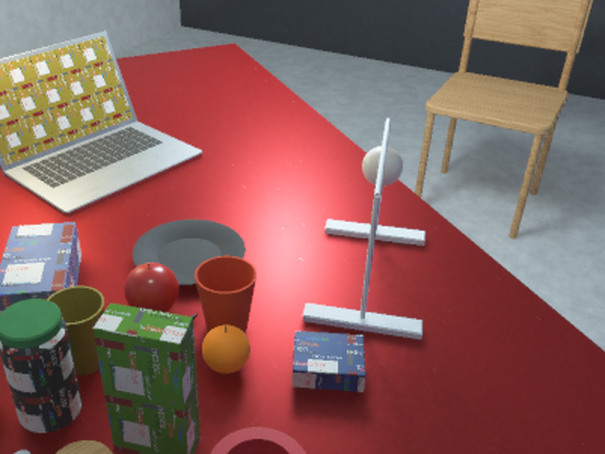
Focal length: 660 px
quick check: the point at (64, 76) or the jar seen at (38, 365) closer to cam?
the jar seen at (38, 365)

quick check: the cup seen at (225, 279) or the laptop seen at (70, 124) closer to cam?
the cup

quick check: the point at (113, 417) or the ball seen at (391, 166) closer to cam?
the point at (113, 417)

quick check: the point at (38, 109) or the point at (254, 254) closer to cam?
the point at (254, 254)

